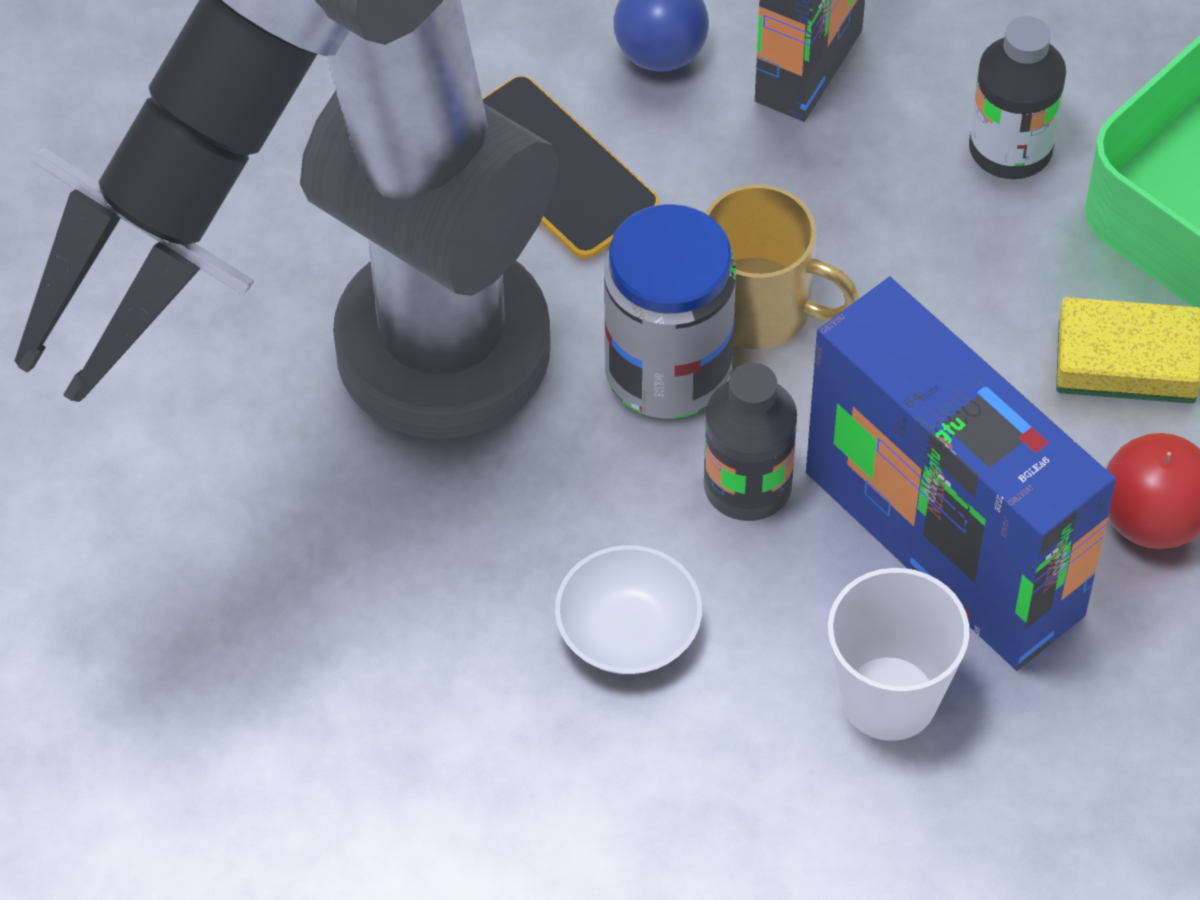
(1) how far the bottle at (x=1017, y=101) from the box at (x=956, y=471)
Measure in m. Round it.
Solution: 0.3 m
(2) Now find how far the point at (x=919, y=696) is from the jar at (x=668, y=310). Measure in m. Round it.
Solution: 0.3 m
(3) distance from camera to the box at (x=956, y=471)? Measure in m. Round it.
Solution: 2.1 m
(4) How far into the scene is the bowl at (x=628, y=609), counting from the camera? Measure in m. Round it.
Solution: 2.2 m
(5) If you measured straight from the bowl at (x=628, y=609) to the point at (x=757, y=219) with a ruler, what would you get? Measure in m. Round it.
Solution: 0.3 m
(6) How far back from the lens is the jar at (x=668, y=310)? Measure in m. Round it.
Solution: 2.2 m
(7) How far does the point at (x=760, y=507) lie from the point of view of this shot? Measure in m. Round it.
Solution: 2.3 m
